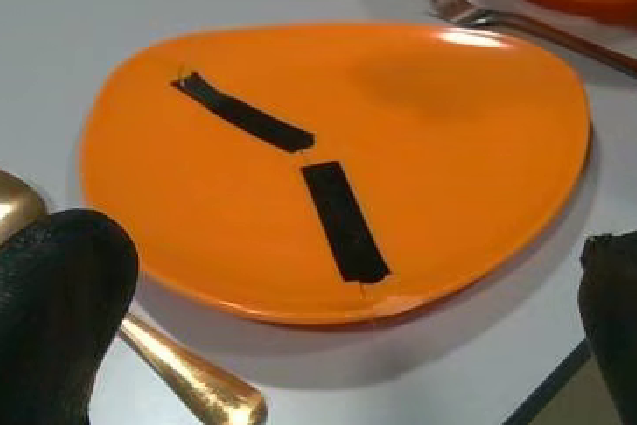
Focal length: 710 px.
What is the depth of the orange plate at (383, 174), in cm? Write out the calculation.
Actual span ≈ 20.7 cm
Edge pixels: (81, 174), (578, 174)
Span in pixels = 578 - 81 = 497 px
Distance from the camera = focal length * actual span / span in pixels = 710 * 20.7 / 497 = 29.6 cm
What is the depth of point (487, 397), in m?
0.222
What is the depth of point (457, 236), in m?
0.267
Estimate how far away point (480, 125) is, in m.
0.327
